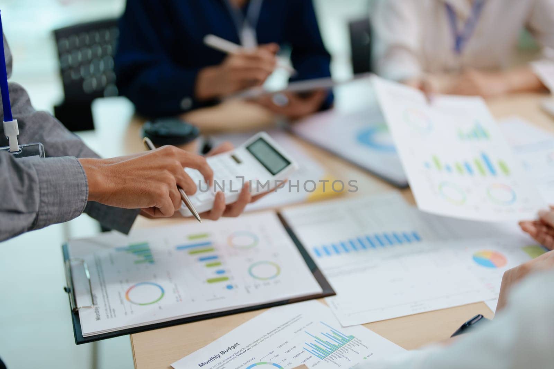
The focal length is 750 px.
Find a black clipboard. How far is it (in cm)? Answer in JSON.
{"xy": [190, 319], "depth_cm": 78.3}
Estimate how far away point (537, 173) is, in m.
1.026
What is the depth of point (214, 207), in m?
0.844
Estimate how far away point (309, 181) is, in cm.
103.1
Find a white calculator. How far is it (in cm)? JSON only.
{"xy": [241, 171], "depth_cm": 88.5}
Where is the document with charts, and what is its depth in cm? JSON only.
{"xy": [404, 255], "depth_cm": 88.3}
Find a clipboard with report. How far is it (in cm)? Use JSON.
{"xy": [187, 275], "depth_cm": 84.1}
